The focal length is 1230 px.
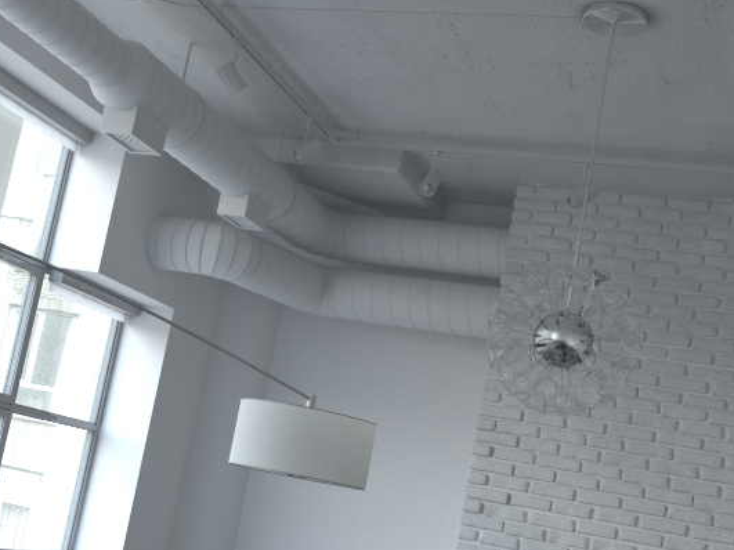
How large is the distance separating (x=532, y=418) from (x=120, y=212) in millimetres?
2520

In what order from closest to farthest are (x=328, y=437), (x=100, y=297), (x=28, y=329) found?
(x=328, y=437), (x=28, y=329), (x=100, y=297)

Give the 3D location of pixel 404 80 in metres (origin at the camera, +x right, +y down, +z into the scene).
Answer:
(0.17, -0.92, 5.87)

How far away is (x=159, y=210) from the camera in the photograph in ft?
22.9

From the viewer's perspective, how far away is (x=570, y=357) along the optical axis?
4283 millimetres

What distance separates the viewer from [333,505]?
7640 millimetres

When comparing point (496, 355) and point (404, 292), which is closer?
point (496, 355)

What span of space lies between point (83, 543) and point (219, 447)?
42.1 inches

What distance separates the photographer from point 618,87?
5503mm

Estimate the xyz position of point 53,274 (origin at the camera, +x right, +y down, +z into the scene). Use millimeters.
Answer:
(-1697, -4, 6529)

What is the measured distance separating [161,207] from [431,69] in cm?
206

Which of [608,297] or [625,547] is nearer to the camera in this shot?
[608,297]

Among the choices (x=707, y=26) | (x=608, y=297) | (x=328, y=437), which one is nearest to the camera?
(x=328, y=437)

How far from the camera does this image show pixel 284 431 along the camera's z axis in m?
3.59

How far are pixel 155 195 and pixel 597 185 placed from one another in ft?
8.17

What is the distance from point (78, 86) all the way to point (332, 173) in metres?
1.72

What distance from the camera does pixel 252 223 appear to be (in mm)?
6582

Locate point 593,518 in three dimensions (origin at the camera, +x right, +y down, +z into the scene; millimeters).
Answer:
(1200, 1299, 6612)

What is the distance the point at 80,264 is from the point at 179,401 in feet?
4.49

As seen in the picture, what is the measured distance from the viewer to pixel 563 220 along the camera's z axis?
7.03m

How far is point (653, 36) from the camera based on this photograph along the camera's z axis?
492 cm

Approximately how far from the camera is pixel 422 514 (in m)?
7.46
